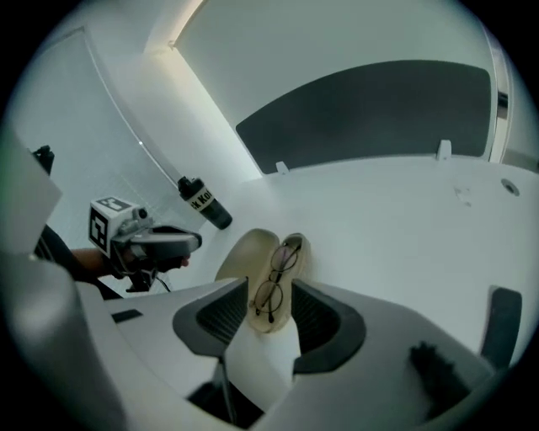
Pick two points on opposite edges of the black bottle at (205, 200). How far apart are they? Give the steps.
True span ~ 6.9 cm
Opposite edges: (196, 210), (212, 194)
Span in pixels = sqrt((212 - 196)**2 + (210 - 194)**2) = 23 px
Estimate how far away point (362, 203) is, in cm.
23.3
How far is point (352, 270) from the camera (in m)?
0.17
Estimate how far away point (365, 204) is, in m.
0.23
